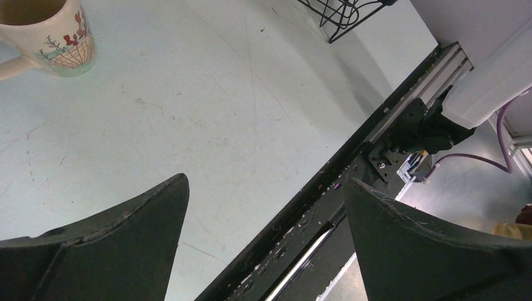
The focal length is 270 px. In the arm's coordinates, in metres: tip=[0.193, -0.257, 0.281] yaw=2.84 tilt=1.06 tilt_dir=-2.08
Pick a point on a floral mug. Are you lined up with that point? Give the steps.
Floral mug: at (43, 25)
Where the gripper would land if it went straight down: (201, 188)
Error right in the image ~ -0.161 m
Error up in the image ~ 0.143 m
Image right, in the arm's axes = (cos(yaw), sin(yaw)) = (cos(2.84), sin(2.84)) = (-0.955, 0.297)
Image up, in the arm's axes = (-sin(yaw), cos(yaw)) = (-0.297, -0.955)
Move = error right * image right + error up * image up = -0.161 * (-0.955, 0.297) + 0.143 * (-0.297, -0.955) = (0.111, -0.184) m
Target = tip + move = (0.193, -0.257) + (0.111, -0.184) = (0.304, -0.441) m
Length of the move = sqrt(0.111**2 + (-0.184)**2) = 0.215 m
Lined up (within 0.02 m)? 0.215 >= 0.02, so no
